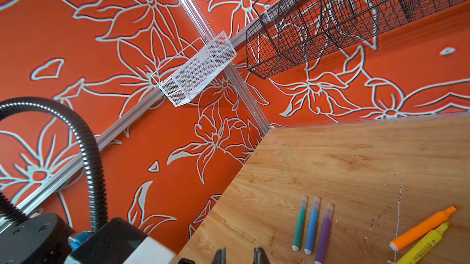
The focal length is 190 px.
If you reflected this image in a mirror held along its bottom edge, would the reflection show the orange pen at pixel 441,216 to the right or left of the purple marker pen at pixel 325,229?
Right
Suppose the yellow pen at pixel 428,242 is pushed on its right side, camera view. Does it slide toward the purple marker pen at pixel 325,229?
Yes
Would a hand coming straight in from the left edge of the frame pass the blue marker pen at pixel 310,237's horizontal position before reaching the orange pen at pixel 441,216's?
Yes
